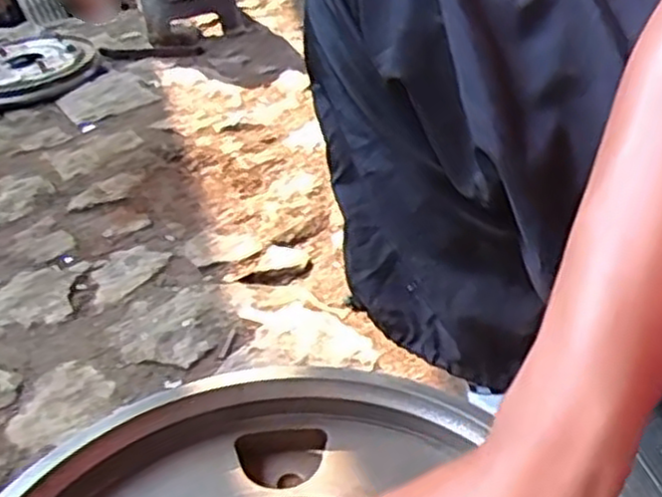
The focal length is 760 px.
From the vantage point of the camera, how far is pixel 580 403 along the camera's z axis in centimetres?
26.9

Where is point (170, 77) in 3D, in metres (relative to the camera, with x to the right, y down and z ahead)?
(-0.340, -0.365, 1.667)

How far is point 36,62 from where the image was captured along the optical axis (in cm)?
163.2

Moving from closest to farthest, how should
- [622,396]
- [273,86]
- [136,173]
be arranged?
[622,396]
[136,173]
[273,86]

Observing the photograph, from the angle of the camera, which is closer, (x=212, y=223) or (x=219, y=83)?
(x=212, y=223)

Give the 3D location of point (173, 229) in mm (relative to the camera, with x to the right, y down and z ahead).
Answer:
(-234, -28, 1158)

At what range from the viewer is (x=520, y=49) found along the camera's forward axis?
430 millimetres

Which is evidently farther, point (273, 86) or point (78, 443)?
point (273, 86)

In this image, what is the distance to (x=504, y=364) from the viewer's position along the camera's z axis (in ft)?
1.809

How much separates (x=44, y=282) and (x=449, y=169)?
742 mm

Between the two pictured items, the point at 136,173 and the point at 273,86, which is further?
the point at 273,86

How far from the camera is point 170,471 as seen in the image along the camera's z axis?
1.383 ft

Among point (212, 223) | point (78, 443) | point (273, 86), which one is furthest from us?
point (273, 86)

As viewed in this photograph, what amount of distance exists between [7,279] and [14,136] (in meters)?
0.460

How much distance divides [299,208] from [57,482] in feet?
2.622

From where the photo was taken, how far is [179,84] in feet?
5.385

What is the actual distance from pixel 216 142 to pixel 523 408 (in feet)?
3.733

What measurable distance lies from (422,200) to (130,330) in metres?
0.550

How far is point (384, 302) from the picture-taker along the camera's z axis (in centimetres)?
60.1

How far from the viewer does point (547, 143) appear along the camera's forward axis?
419 millimetres

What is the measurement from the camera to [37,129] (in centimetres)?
145.6

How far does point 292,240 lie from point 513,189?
0.714 metres

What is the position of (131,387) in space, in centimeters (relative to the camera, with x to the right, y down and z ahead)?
(-22.4, 15.8, 87.2)
